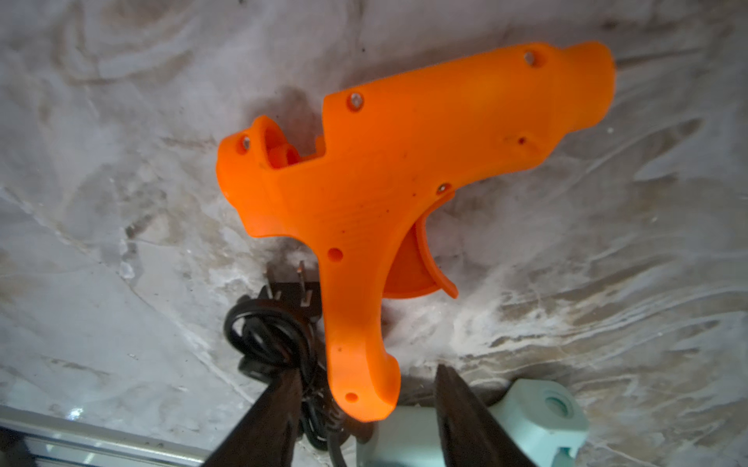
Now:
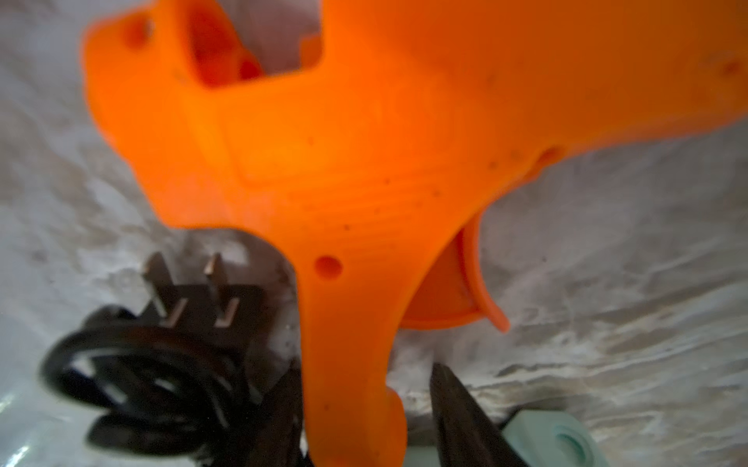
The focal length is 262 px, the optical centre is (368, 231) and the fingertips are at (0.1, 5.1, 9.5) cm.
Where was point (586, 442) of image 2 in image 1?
[569, 402]
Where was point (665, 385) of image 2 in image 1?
[631, 350]
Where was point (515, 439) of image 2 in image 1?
[513, 401]
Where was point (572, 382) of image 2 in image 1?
[552, 350]
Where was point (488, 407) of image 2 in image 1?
[489, 373]
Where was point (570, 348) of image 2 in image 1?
[543, 321]
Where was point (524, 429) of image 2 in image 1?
[521, 394]
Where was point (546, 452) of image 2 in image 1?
[539, 411]
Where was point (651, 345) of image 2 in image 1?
[608, 316]
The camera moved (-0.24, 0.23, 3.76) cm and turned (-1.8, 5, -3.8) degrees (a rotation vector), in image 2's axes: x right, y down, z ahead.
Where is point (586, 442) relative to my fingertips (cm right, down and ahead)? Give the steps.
Same point in image 1: (569, 402)
Lens distortion: small
With the camera's turn undone = (569, 402) rotated by (1.8, -5, 3.8) degrees = (521, 392)
Shift in x = 521 - 586 = -65 px
Pixels from centre = 521 - 368 = 153 px
Depth = (focal length * move right - pixels from centre * move ahead) / shift = (262 * (-0.24) - 153 * 3.76) / (-65) = (-62.88 - 575.28) / (-65) = -638.16 / (-65) = 9.8 cm
Right of the camera ~ 8.2 cm
Down from the camera ~ 7.4 cm
Offset = (right, down, depth) - fingertips = (8.2, 7.4, 9.8) - (0.1, 5.1, 9.5) = (8.1, 2.3, 0.3) cm
Would the fingertips close on that exact spot? no
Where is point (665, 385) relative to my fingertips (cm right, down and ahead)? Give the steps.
Same point in image 1: (631, 350)
Lens distortion: small
With the camera's turn undone = (631, 350) rotated by (1.8, -5, 3.8) degrees = (578, 347)
Shift in x = 578 - 665 = -87 px
Pixels from centre = 578 - 368 = 210 px
Depth = (focal length * move right - pixels from centre * move ahead) / shift = (262 * (-0.24) - 210 * 3.76) / (-87) = (-62.88 - 789.6) / (-87) = -852.48 / (-87) = 9.8 cm
Right of the camera ~ 11.1 cm
Down from the camera ~ 5.4 cm
Offset = (right, down, depth) - fingertips = (11.1, 5.4, 9.8) - (0.1, 5.1, 9.5) = (11.0, 0.3, 0.3) cm
Would the fingertips close on that exact spot? no
